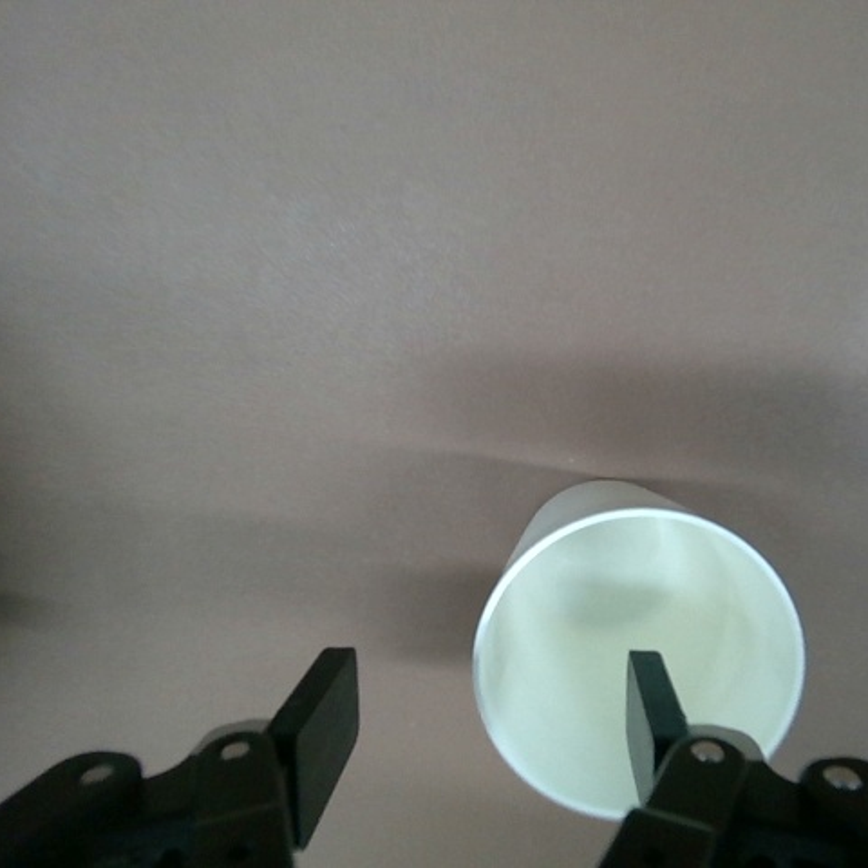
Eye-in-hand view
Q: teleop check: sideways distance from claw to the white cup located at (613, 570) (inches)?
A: Just about 1.5 inches to the right.
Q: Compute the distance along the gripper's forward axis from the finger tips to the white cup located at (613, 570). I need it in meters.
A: 0.079 meters forward.
